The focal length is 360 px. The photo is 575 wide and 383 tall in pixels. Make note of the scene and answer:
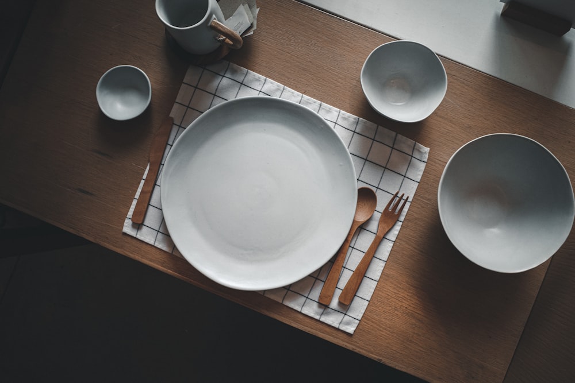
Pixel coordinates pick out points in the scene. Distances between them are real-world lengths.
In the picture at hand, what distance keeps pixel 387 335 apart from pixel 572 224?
42cm

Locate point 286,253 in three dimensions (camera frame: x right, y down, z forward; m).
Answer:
(0.00, 0.12, 0.69)

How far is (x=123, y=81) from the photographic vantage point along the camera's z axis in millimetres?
730

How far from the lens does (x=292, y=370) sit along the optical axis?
4.14 feet

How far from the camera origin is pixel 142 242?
71 centimetres

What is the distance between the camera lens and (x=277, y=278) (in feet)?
2.23

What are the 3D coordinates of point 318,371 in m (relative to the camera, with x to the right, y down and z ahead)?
(0.11, 0.63, 1.26)

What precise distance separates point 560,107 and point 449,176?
11.4 inches

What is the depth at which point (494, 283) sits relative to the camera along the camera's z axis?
2.34 feet

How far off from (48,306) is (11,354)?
203mm

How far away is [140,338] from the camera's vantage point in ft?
4.17

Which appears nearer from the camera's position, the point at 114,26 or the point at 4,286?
the point at 114,26

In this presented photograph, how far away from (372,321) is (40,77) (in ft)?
2.70

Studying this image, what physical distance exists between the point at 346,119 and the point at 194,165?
1.03ft

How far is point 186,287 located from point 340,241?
0.81 metres

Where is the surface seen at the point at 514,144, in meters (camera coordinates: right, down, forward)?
(0.43, -0.09, 0.69)

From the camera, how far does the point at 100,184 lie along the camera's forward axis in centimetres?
72

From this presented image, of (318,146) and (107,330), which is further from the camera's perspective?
(107,330)

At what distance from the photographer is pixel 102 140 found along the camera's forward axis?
28.5 inches

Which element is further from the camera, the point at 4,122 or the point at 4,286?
the point at 4,286

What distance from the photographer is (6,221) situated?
2.63 feet
